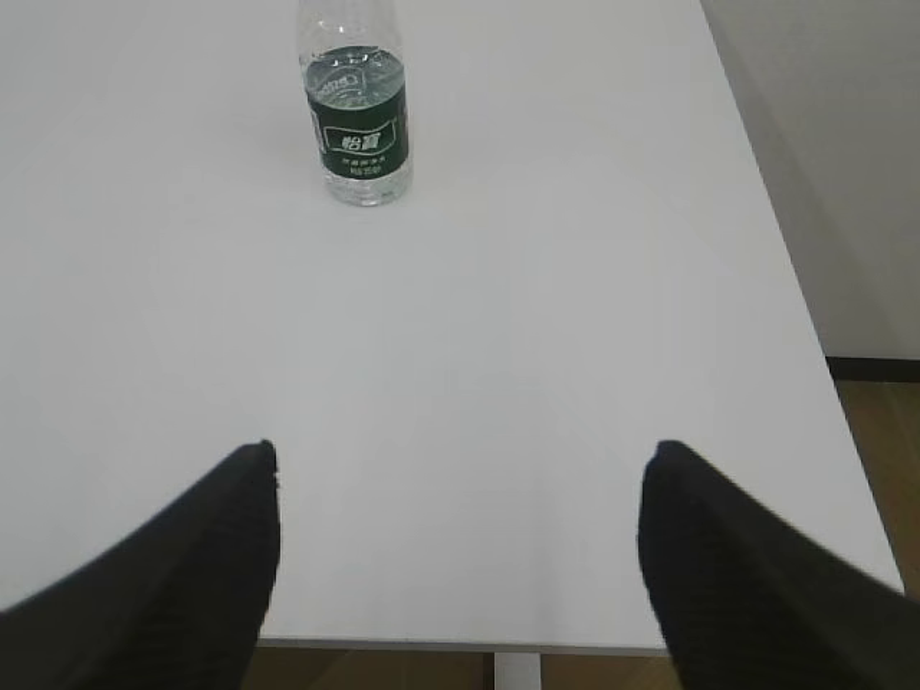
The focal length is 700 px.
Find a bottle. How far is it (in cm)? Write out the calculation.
Position in the image: (350, 46)
Endpoints: (310, 105), (404, 95)
Size in pixels = sqrt((404 - 310)^2 + (105 - 95)^2) = 95 px
Physical size ≈ 5.4 cm
Depth = focal length * physical size / size in pixels = 700 * 5.4 / 95 = 39.8 cm
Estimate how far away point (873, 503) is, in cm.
34.3
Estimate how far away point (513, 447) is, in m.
0.36
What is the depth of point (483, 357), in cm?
39.1
